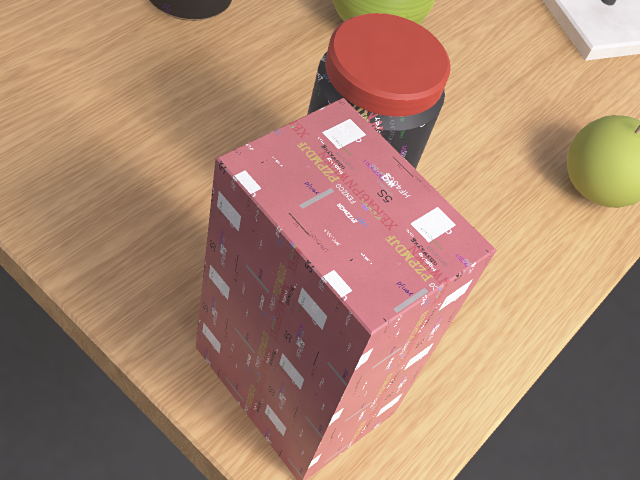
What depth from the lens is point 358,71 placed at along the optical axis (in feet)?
1.25

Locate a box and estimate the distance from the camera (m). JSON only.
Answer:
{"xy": [328, 281], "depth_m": 0.287}

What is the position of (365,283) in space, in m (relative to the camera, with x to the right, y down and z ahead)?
(0.016, 0.016, 0.289)

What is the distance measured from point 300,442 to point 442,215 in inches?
5.38

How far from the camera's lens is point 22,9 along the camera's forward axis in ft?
1.86

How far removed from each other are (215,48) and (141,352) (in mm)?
249

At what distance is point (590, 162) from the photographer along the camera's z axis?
20.54 inches

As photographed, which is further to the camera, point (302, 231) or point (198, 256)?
point (198, 256)

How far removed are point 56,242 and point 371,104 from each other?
0.677 feet

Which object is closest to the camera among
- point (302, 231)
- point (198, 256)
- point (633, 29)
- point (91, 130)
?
point (302, 231)

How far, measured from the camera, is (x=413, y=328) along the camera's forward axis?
0.31 meters

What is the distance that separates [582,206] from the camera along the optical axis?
0.55m

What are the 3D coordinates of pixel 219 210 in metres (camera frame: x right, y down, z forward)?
(-0.042, -0.012, 0.331)

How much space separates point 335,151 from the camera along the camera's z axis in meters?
0.32

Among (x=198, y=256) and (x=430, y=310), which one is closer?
(x=430, y=310)

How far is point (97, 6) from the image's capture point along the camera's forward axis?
0.58 meters

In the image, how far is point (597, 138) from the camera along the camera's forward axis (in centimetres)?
52.2

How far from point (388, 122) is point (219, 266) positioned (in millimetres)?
108
